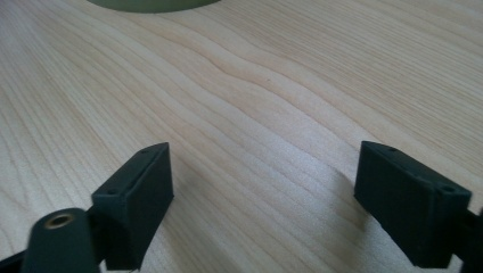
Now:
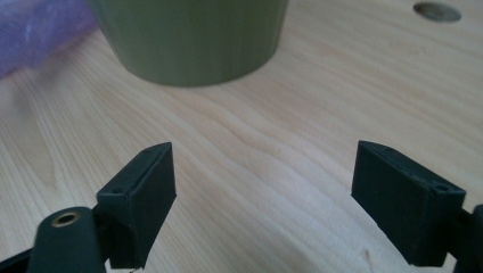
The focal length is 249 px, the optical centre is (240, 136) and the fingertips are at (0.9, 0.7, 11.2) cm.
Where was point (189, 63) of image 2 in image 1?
out of view
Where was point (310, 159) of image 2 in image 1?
[308, 89]
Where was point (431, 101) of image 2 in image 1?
[458, 18]
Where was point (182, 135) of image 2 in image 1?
[148, 67]
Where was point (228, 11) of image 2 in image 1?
out of view
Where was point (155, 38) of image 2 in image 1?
out of view
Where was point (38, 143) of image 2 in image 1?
out of view
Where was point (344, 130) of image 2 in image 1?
[349, 54]
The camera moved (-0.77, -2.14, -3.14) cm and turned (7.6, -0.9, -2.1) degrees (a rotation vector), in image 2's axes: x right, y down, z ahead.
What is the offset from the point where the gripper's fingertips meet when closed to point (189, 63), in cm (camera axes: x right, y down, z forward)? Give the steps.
Match in image 1: out of view, so can't triangulate
Depth by eye ≈ 18.4 cm
Right of the camera = (x − centre x) × depth / focal length = (189 − 240) × 18.4 / 249 = -3.8 cm
Down from the camera = (y − centre y) × depth / focal length = (63 − 136) × 18.4 / 249 = -5.4 cm
Offset = (right, down, depth) − fingertips = (-3.8, -5.4, 18.4) − (0.9, 0.7, 11.2) = (-4.7, -6.1, 7.2) cm
Would closing now pinch that exact spot? no
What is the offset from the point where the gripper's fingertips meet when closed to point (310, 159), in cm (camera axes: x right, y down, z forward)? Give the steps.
Match in image 1: (308, 89)
Lens distortion: small
With the camera's turn undone = (308, 89) rotated by (-7.6, 0.9, 2.1) degrees = (312, 125)
Shift in y = 125 − 159 = -34 px
Pixels from centre = 125 − 136 = -11 px
Depth = (focal length × move down − pixels from centre × move ahead) / shift = (249 × (-2.14) − (-11) × (-3.14)) / (-34) = (-532.86 − 34.54) / (-34) = -567.4 / (-34) = 16.7 cm
Right of the camera = (x − centre x) × depth / focal length = (310 − 240) × 16.7 / 249 = 4.7 cm
Down from the camera = (y − centre y) × depth / focal length = (159 − 136) × 16.7 / 249 = 1.5 cm
Offset = (right, down, depth) − fingertips = (4.7, 1.5, 16.7) − (0.9, 0.7, 11.2) = (3.8, 0.8, 5.5) cm
Would closing now pinch that exact spot? no
